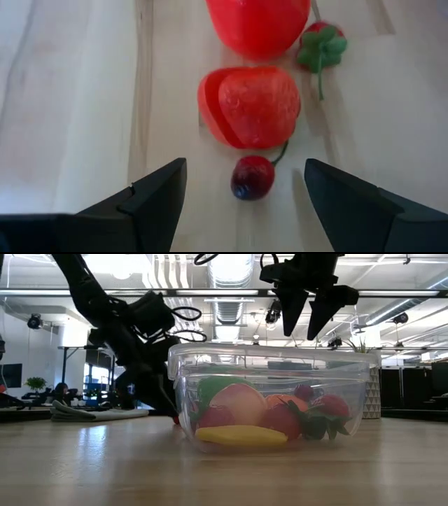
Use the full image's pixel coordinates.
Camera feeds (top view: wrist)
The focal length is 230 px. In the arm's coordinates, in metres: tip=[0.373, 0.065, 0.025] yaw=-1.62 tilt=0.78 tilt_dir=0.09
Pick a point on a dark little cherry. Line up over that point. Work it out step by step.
Dark little cherry: at (252, 177)
Spot straight below the gripper: (246, 168)
Error right in the picture ~ 0.003 m
Error up in the picture ~ -0.005 m
Picture right, in the arm's axes = (cos(yaw), sin(yaw)) = (cos(-1.62), sin(-1.62)) = (-0.049, -0.999)
Picture up, in the arm's axes = (-sin(yaw), cos(yaw)) = (0.999, -0.049)
Move = error right * picture right + error up * picture up = 0.003 * (-0.049, -0.999) + (-0.005) * (0.999, -0.049) = (-0.005, -0.003) m
Goal = tip + move = (0.373, 0.065) + (-0.005, -0.003) = (0.368, 0.062) m
Length of the move = sqrt((-0.005)**2 + (-0.003)**2) = 0.006 m
Lined up before moving (within 0.02 m)? 0.006 < 0.02, so yes
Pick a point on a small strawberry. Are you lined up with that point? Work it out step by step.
Small strawberry: at (321, 46)
Spot straight below the gripper: (246, 168)
Error right in the picture ~ 0.047 m
Error up in the picture ~ 0.070 m
Picture right, in the arm's axes = (cos(yaw), sin(yaw)) = (cos(-1.62), sin(-1.62)) = (-0.049, -0.999)
Picture up, in the arm's axes = (-sin(yaw), cos(yaw)) = (0.999, -0.049)
Move = error right * picture right + error up * picture up = 0.047 * (-0.049, -0.999) + 0.070 * (0.999, -0.049) = (0.068, -0.050) m
Goal = tip + move = (0.373, 0.065) + (0.068, -0.050) = (0.441, 0.015) m
Length of the move = sqrt(0.068**2 + (-0.050)**2) = 0.084 m
Lined up (within 0.02 m)? 0.084 >= 0.02, so no
